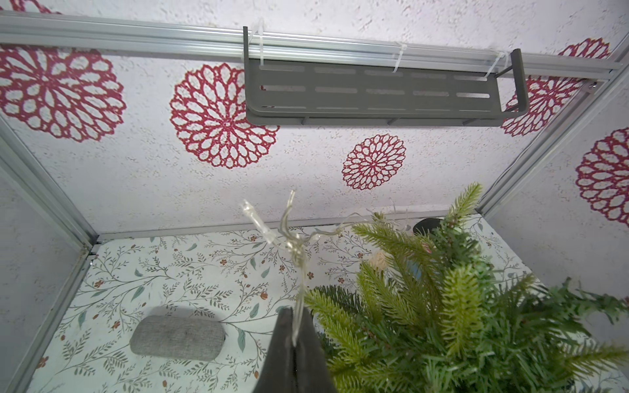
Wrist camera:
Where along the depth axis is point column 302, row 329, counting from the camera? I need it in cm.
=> approximately 7.7 centimetres
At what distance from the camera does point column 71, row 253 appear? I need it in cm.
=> approximately 51.5 centimetres
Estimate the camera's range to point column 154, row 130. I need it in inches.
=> approximately 17.3 inches
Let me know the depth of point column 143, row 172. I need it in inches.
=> approximately 19.7 inches
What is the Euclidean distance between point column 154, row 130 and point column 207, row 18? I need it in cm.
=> approximately 22.6 centimetres
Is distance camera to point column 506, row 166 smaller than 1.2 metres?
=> yep
